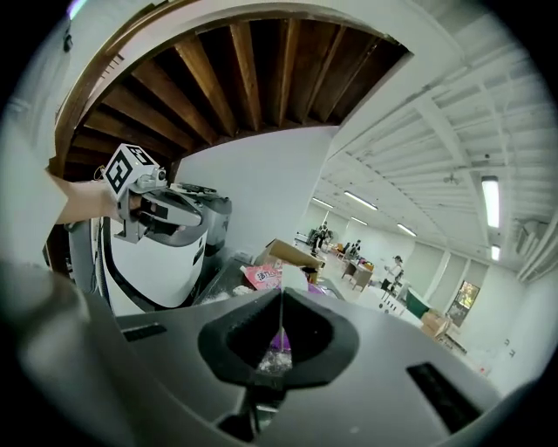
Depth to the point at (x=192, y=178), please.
Estimated at 140.2 centimetres.

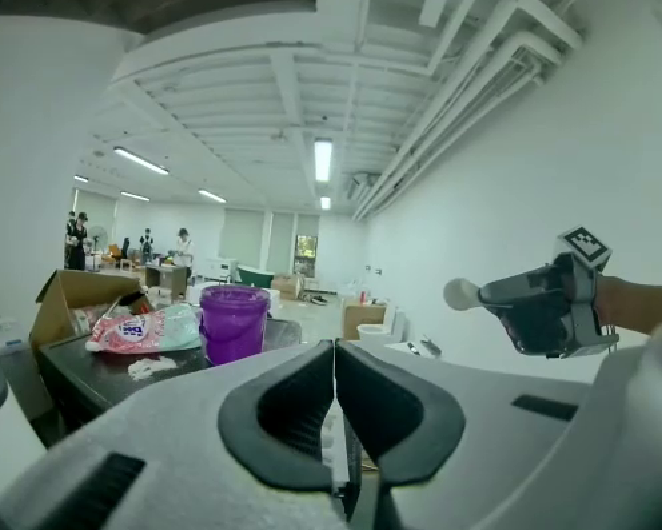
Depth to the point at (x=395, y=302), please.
Estimated at 315.3 centimetres.

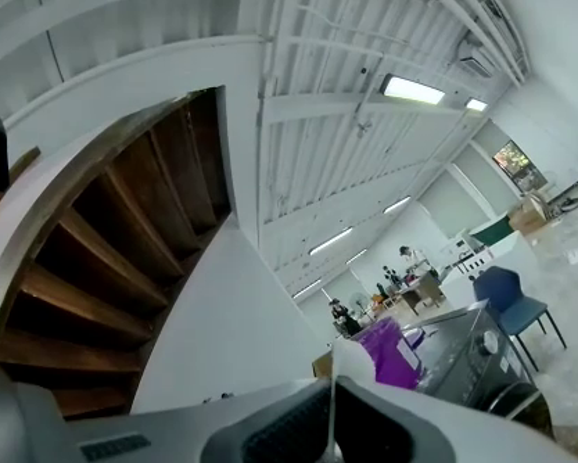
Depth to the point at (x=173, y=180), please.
Estimated at 139.8 centimetres.

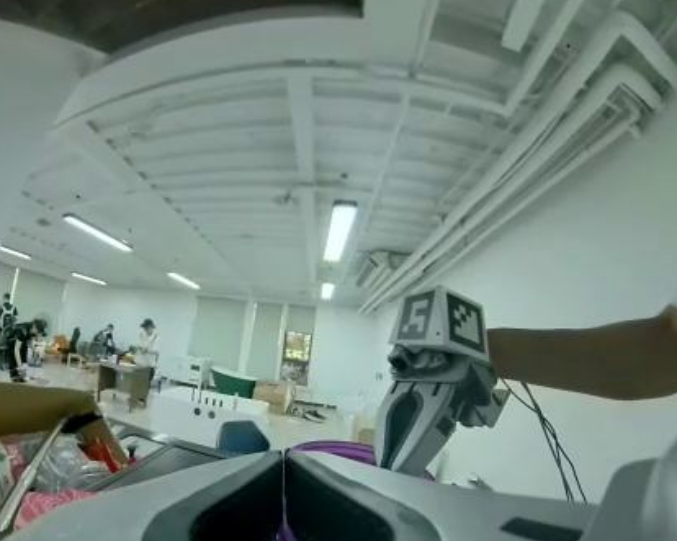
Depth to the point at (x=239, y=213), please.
Estimated at 278.2 centimetres.

